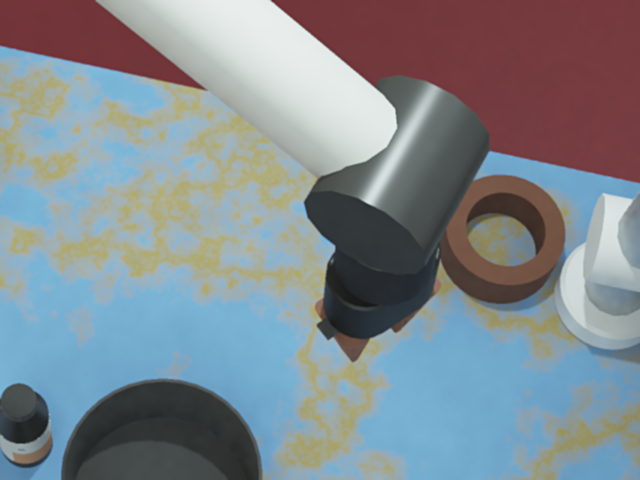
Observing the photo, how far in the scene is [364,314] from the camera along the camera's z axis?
4.196ft

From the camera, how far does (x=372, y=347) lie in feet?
5.50

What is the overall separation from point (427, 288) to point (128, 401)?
1.232 feet

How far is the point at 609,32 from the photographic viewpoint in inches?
114.98

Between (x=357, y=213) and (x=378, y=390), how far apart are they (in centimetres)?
55.3

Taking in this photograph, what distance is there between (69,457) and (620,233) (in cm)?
51.2

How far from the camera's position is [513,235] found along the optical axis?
1737 mm

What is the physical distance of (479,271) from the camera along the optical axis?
1666 mm

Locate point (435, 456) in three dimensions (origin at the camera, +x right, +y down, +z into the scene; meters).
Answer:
(0.106, 0.198, 1.640)

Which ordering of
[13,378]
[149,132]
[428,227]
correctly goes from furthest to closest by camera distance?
[149,132], [13,378], [428,227]

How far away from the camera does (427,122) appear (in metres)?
1.14

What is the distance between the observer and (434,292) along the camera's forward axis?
1348 millimetres

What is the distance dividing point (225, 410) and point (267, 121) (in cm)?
49.0

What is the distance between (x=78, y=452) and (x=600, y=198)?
51.6cm

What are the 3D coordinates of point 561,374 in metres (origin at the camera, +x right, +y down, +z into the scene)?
(0.227, 0.126, 1.683)

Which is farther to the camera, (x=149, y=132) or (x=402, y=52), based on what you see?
(x=402, y=52)

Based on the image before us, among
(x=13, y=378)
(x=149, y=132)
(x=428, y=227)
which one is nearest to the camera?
(x=428, y=227)

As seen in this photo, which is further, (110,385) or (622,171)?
(622,171)

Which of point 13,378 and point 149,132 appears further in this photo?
point 149,132

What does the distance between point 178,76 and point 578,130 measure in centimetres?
63.9

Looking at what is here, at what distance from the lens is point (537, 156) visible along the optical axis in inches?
110.89

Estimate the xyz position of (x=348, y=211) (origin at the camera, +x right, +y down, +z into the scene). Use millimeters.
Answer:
(18, -18, 1135)

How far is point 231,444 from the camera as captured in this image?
1.61m
